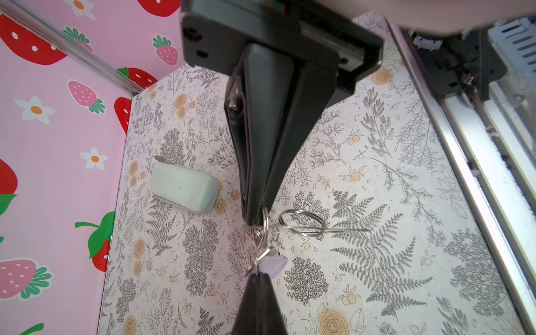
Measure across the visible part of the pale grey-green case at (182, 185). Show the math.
True size ≈ 7.2 cm
Edge pixels: (175, 204), (189, 168)
Apparent size = √((189 − 175)² + (204 − 168)²) = 39 px
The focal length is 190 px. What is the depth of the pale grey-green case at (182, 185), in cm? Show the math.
Distance from the camera = focal length × true size / apparent size = 190 × 7.2 / 39 = 35.1 cm
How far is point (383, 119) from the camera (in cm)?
28.4
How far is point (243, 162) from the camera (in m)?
0.12
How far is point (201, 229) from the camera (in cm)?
37.8
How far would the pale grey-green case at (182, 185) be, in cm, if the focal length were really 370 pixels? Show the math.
Distance from the camera = focal length × true size / apparent size = 370 × 7.2 / 39 = 68.3 cm
